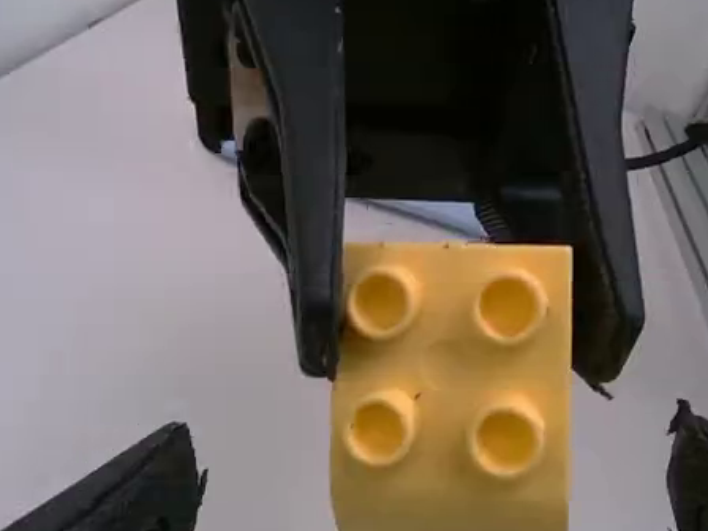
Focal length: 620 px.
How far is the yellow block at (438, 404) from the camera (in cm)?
7.9
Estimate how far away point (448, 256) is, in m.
0.080
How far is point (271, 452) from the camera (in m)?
0.341
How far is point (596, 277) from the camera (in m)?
0.084
